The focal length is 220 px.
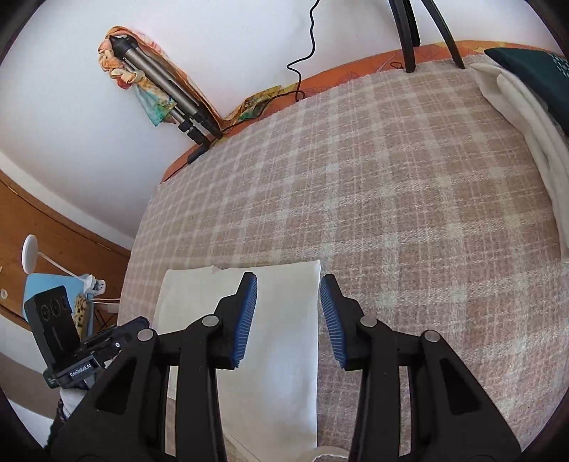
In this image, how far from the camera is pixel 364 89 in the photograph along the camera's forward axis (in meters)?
0.222

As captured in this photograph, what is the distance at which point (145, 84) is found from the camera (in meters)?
0.266

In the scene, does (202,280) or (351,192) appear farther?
(202,280)

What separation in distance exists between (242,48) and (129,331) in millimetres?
436

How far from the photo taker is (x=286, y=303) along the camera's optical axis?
152 mm

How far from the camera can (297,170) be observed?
0.222 meters

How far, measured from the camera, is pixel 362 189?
0.556 feet

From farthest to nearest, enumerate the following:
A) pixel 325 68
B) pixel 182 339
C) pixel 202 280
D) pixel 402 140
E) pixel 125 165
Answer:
pixel 125 165, pixel 325 68, pixel 202 280, pixel 402 140, pixel 182 339

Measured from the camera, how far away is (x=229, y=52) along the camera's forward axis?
0.282 metres

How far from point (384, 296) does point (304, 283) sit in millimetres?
57

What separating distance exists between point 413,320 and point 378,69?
308 millimetres

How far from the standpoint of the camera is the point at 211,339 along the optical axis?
0.067 meters

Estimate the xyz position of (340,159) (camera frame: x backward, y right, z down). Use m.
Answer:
(-0.196, 0.052, -0.062)

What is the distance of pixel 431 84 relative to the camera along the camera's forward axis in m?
0.166

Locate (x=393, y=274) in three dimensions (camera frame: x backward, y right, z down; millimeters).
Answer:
(-128, 71, 32)

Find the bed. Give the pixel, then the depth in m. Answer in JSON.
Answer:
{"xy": [391, 171], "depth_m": 0.159}

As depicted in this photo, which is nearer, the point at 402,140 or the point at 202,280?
the point at 402,140

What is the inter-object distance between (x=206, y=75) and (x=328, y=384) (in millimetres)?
477
